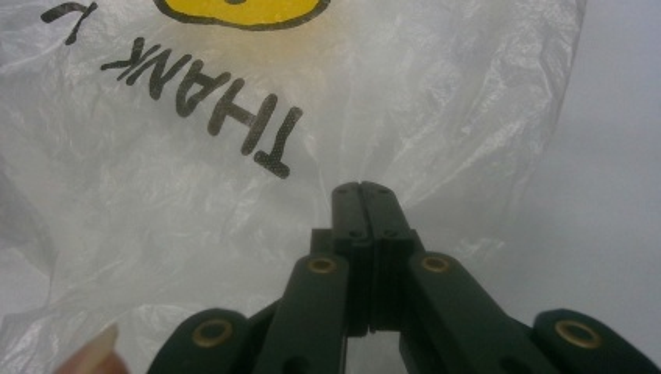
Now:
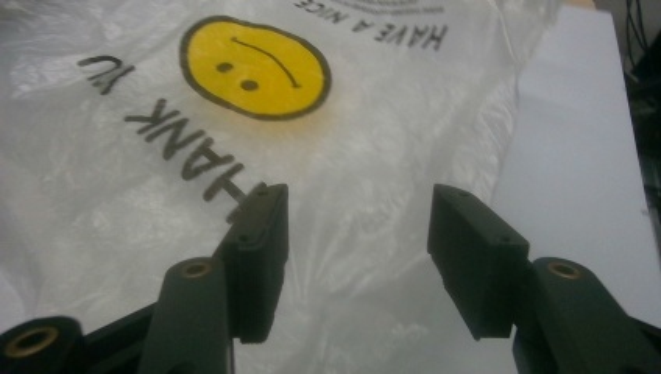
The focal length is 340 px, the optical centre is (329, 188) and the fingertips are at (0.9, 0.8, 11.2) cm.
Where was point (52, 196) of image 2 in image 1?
[63, 171]
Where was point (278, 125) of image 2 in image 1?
[279, 33]
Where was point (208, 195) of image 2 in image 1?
[213, 128]
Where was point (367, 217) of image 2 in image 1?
[404, 116]
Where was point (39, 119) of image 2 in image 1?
[19, 91]
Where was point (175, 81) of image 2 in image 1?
[149, 15]
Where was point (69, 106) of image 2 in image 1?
[41, 67]
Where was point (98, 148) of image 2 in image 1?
[84, 107]
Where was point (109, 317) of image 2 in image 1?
[128, 284]
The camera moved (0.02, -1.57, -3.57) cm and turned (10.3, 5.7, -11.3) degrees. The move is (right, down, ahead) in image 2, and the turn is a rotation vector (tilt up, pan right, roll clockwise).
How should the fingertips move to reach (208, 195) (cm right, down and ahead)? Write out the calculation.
Match in image 1: (213, 128)
Lens distortion: small
Without the rotation = (213, 128) rotated by (-10.3, -5.7, 11.3) degrees = (185, 163)
Disparity in y = 163 - 195 = -32 px
Pixels from centre = 163 - 188 = -25 px
Depth = (focal length × move down - pixels from centre × move ahead) / disparity = (340 × (-1.57) - (-25) × (-3.57)) / (-32) = (-533.8 - 89.25) / (-32) = -623.05 / (-32) = 19.5 cm
Right of the camera = (x - centre x) × depth / focal length = (208 - 329) × 19.5 / 340 = -6.9 cm
Down from the camera = (y - centre y) × depth / focal length = (195 - 188) × 19.5 / 340 = 0.4 cm
From the fingertips = (right, down, depth) - fingertips = (-6.9, 0.4, 19.5) - (0.9, 0.8, 11.2) = (-7.8, -0.4, 8.3) cm
Between the fingers? no
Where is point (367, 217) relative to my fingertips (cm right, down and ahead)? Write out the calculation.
Match in image 1: (404, 116)
Lens distortion: small
Without the rotation = (404, 116) rotated by (-10.3, -5.7, 11.3) degrees = (375, 191)
Disparity in y = 191 - 217 = -26 px
Pixels from centre = 191 - 188 = 3 px
Depth = (focal length × move down - pixels from centre × move ahead) / disparity = (340 × (-1.57) - 3 × (-3.57)) / (-26) = (-533.8 - (-10.71)) / (-26) = -523.09 / (-26) = 20.1 cm
Right of the camera = (x - centre x) × depth / focal length = (367 - 329) × 20.1 / 340 = 2.2 cm
Down from the camera = (y - centre y) × depth / focal length = (217 - 188) × 20.1 / 340 = 1.7 cm
From the fingertips = (right, down, depth) - fingertips = (2.2, 1.7, 20.1) - (0.9, 0.8, 11.2) = (1.3, 0.9, 8.9) cm
Between the fingers? no
